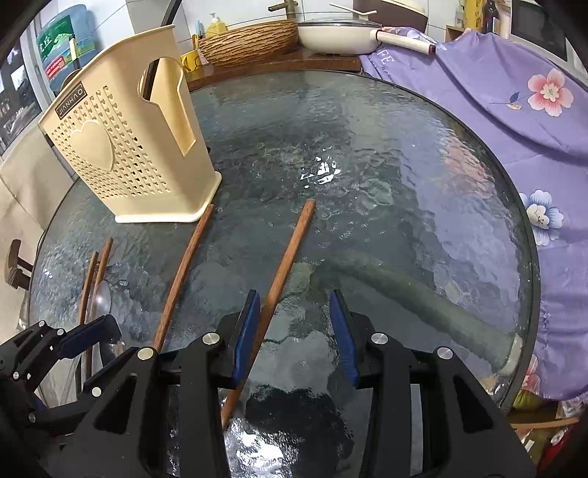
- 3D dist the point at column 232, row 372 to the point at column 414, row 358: 6.6 centimeters
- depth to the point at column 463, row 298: 11.8 centimeters
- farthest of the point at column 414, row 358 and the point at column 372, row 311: the point at column 372, row 311
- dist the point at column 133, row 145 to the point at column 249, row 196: 10.8 centimeters
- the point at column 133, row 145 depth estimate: 11.6 centimeters
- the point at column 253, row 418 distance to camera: 9.6 centimeters
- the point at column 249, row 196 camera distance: 19.4 centimeters
